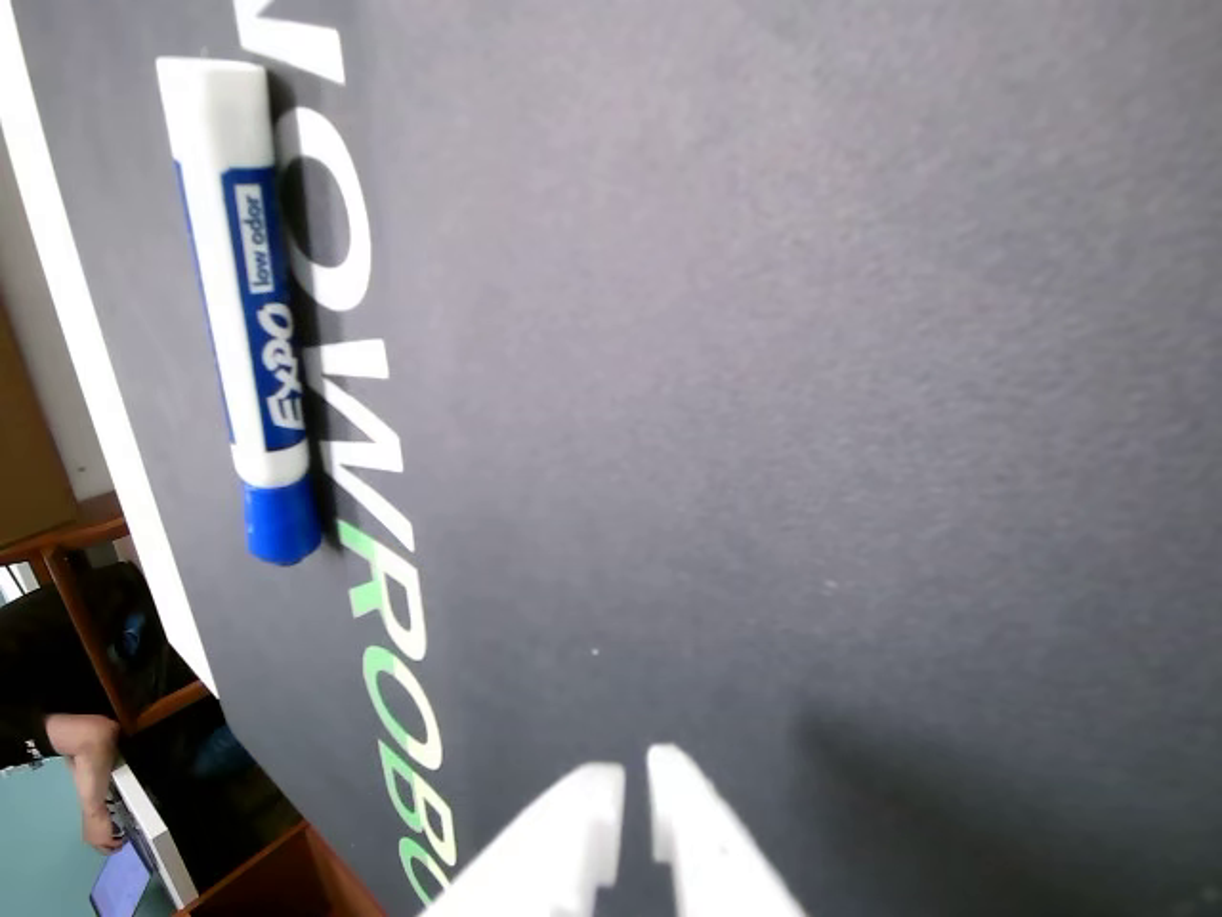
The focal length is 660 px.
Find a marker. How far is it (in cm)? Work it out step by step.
Position in the image: (249, 316)
Edge pixels: (209, 57), (293, 564)
Apparent span = √((293 - 209)² + (564 - 57)²) = 514 px
True span ≈ 11.7 cm
Depth = focal length · true span / apparent span = 660 · 11.7 / 514 = 15.0 cm
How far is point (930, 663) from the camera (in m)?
0.079
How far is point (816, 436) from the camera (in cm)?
7.9
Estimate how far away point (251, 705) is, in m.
0.313
